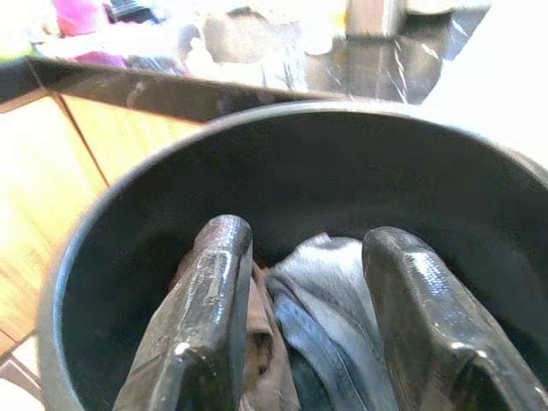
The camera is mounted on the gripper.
[request] Could you estimate how far the surface at (412, 386) is from the camera in centimetres?
[reply] 6.7 centimetres
[request] Relative to the camera, is the surface at (223, 317) nearer than the surface at (377, 248)?
[reply] yes
[request] Give the depth of the surface at (492, 161) relative to the camera. In centimetres, please.
[reply] 21.9 centimetres
[request] When you look at this picture and think about how far things are from the camera, which would you say is nearer, the surface at (67, 116) or the surface at (458, 301)?
[reply] the surface at (458, 301)
[request] Looking at this photo, what's the depth of the surface at (239, 241) in centimetres?
[reply] 8.2 centimetres
